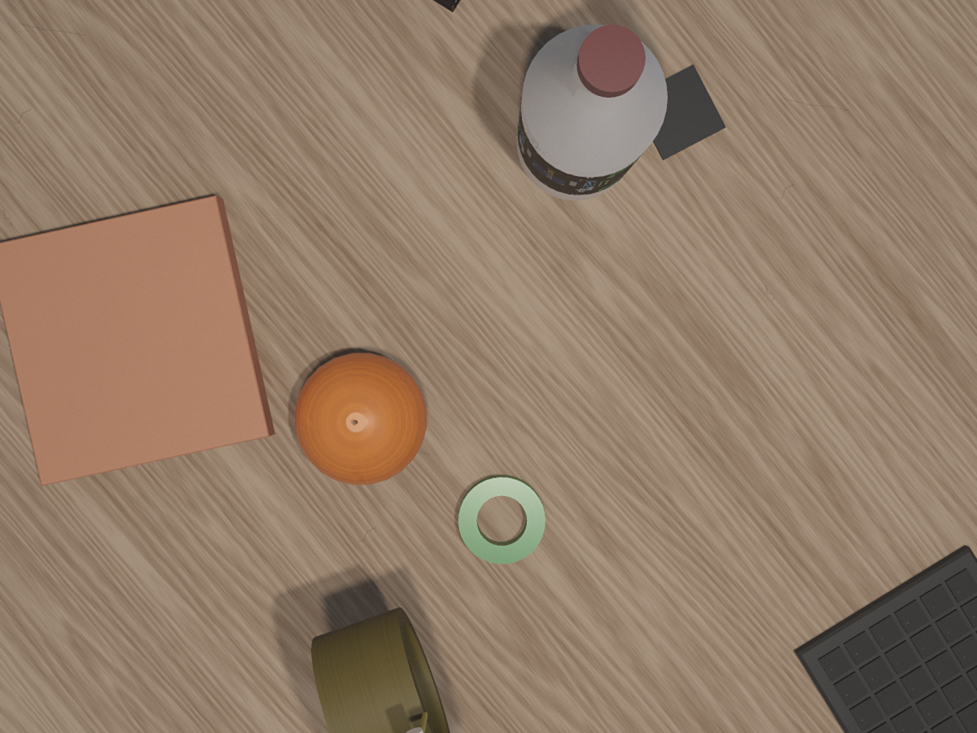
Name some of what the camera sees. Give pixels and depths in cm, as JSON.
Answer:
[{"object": "box", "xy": [132, 340], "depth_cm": 96.3}]

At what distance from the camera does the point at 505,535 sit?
99.3 centimetres

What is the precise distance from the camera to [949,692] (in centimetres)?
97.7

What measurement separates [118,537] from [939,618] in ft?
1.74

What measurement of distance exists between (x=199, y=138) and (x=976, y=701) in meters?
0.62

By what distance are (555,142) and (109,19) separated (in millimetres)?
358

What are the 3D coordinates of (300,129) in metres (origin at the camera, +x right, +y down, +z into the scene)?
(-0.122, -0.153, 0.987)

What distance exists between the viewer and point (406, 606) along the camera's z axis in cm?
99.4

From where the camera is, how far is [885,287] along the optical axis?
98.8 centimetres

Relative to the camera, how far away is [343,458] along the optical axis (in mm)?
922

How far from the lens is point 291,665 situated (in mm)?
995

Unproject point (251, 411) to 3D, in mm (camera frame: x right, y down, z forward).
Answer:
(-149, 28, 963)

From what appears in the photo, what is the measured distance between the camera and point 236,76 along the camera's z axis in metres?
0.99

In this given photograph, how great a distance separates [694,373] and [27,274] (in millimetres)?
428

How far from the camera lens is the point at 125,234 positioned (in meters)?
0.96
